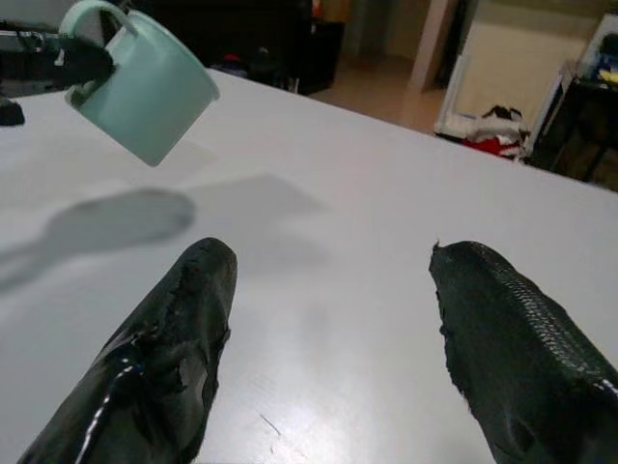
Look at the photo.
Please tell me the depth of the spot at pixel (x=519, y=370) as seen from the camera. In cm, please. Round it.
Approximately 6cm.

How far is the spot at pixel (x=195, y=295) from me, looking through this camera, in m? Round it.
The depth is 0.07m.

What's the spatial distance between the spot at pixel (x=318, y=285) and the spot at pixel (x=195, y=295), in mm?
Approximately 212mm.

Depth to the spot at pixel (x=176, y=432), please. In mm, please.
About 65mm.

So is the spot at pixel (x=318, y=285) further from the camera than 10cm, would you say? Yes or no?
Yes

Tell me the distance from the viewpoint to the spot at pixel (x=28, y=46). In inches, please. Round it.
It's roughly 8in from the lens.

